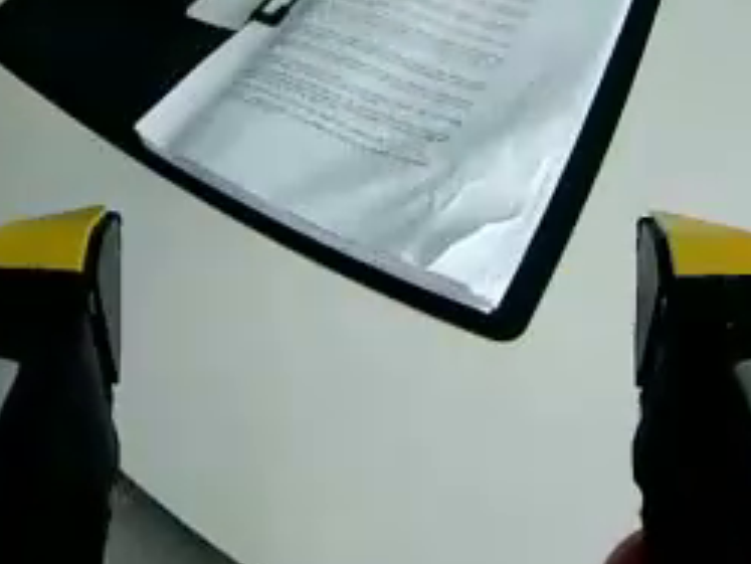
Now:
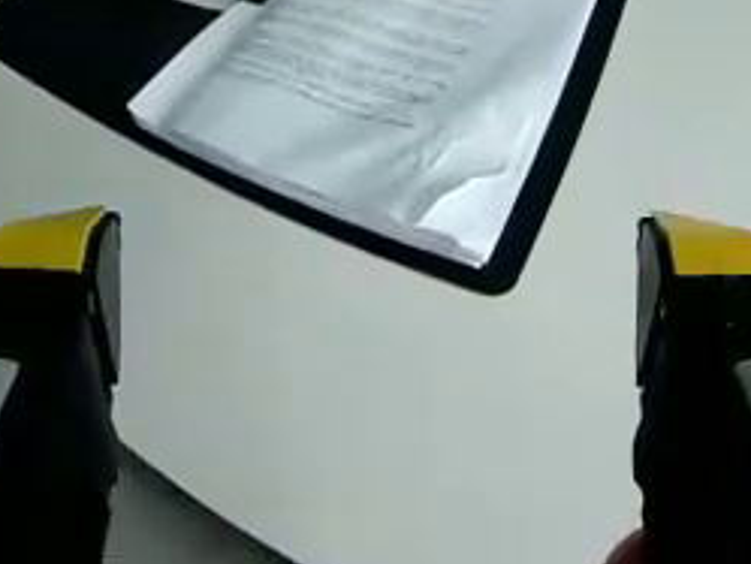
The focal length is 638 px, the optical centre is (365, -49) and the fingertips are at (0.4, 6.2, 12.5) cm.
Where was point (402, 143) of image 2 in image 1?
[415, 182]
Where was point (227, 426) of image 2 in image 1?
[230, 463]
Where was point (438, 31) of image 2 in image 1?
[456, 65]
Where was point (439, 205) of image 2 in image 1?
[451, 251]
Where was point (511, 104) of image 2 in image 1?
[528, 144]
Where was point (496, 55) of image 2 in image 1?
[513, 93]
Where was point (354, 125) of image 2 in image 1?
[367, 160]
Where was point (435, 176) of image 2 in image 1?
[448, 219]
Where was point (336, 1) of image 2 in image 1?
[351, 28]
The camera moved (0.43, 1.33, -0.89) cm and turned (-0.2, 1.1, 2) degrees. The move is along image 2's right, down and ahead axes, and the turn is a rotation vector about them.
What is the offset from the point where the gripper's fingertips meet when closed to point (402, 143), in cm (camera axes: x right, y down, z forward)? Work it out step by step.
Match in image 1: (415, 182)
Lens distortion: too large to triangulate
Depth by eye: about 27.6 cm
Right of the camera: about 1.7 cm
Down from the camera: about 8.6 cm
From the fingertips = (right, down, depth) - fingertips = (1.7, 8.6, 27.6) - (0.4, 6.2, 12.5) = (1.3, 2.4, 15.1) cm
Is that point where the fingertips would close? no
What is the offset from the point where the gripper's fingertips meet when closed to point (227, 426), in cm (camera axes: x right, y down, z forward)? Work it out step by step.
Match in image 1: (230, 463)
Lens distortion: too large to triangulate
Depth by eye: about 19.2 cm
Right of the camera: about -5.3 cm
Down from the camera: about 18.4 cm
From the fingertips = (right, down, depth) - fingertips = (-5.3, 18.4, 19.2) - (0.4, 6.2, 12.5) = (-5.7, 12.2, 6.7) cm
Is that point where the fingertips would close? no
